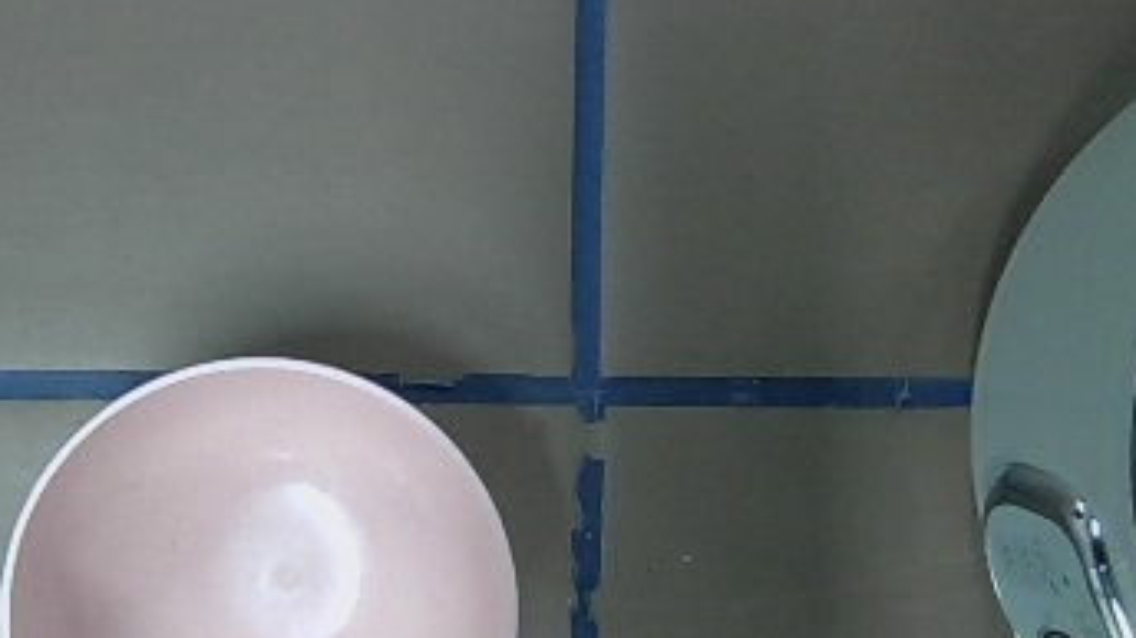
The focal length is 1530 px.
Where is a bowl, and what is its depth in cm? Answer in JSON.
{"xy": [259, 603], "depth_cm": 50.2}
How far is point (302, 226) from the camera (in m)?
0.50
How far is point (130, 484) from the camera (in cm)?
47.8
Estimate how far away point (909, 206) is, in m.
0.50
